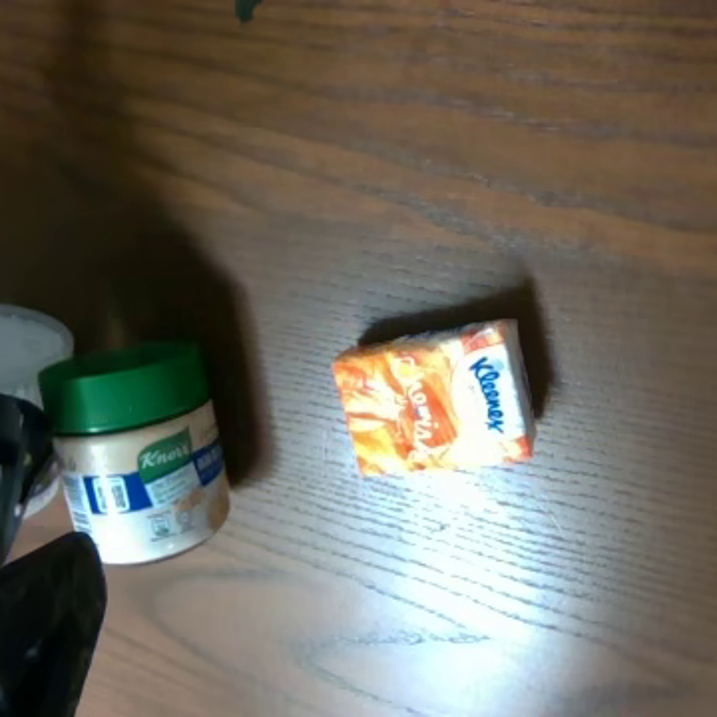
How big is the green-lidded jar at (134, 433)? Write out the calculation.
True size ≈ 8.8 cm
Edges: (116, 350), (161, 559)
Size in pixels = √((161 − 116)² + (559 − 350)²) = 214 px
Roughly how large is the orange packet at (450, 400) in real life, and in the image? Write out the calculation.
True size ≈ 7.3 cm
Edges: (347, 417), (526, 388)
Size in pixels = √((526 − 347)² + (417 − 388)²) = 181 px
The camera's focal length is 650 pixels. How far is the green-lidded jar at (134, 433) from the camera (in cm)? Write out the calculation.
Depth = focal length × true size ÷ size in pixels = 650 × 8.8 ÷ 214 = 26.7 cm
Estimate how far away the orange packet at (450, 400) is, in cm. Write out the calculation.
Depth = focal length × true size ÷ size in pixels = 650 × 7.3 ÷ 181 = 26.2 cm
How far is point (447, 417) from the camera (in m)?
0.246
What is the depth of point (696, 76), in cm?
22.2
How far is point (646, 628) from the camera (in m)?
0.281
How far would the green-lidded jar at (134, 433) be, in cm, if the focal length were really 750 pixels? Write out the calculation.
Depth = focal length × true size ÷ size in pixels = 750 × 8.8 ÷ 214 = 30.8 cm
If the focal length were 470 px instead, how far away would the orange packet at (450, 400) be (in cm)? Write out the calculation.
Depth = focal length × true size ÷ size in pixels = 470 × 7.3 ÷ 181 = 19.0 cm
